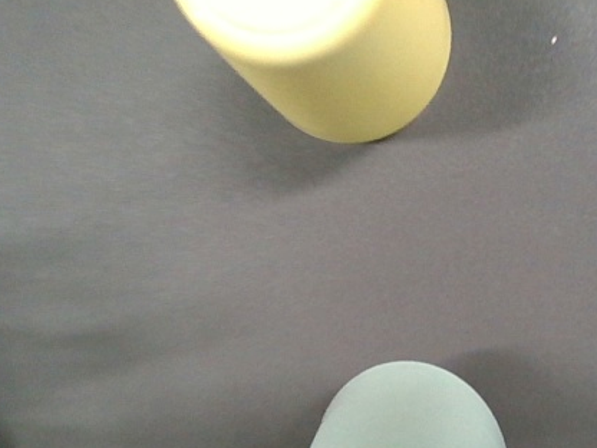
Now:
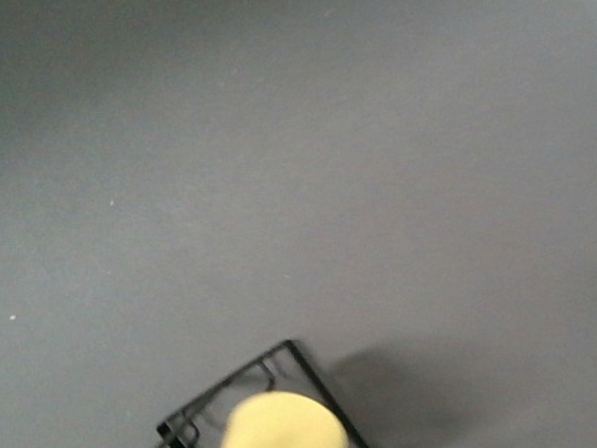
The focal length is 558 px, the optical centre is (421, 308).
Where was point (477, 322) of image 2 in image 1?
[195, 224]
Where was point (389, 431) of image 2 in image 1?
[18, 393]
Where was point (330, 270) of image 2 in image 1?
out of view
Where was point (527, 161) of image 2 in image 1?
out of view
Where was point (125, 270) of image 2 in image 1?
out of view
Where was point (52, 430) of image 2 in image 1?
out of view
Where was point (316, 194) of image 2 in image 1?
out of view
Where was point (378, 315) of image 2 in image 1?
[26, 172]
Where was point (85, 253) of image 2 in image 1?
out of view
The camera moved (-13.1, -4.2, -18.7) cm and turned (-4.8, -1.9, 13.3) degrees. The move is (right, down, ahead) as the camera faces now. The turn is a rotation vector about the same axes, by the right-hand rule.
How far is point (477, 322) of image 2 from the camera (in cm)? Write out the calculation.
In image 1: (195, 224)
Lens distortion: small
With the camera's turn undone = (195, 224) rotated by (4.8, 1.9, -13.3) degrees = (195, 230)
Shift in x = 195 - 477 = -282 px
Pixels from centre = 195 - 421 = -226 px
Depth = (focal length * move right - pixels from centre * move ahead) / shift = (558 * (-13.1) - (-226) * (-18.7)) / (-282) = (-7309.8 - 4226.2) / (-282) = -11536 / (-282) = 40.9 cm
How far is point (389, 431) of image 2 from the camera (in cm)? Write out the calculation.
In image 1: (18, 393)
Lens distortion: small
With the camera's turn undone = (18, 393) rotated by (4.8, 1.9, -13.3) degrees = (75, 429)
Shift in x = 75 - 389 = -314 px
Pixels from centre = 75 - 421 = -346 px
Depth = (focal length * move right - pixels from centre * move ahead) / shift = (558 * (-13.1) - (-346) * (-18.7)) / (-314) = (-7309.8 - 6470.2) / (-314) = -13780 / (-314) = 43.9 cm
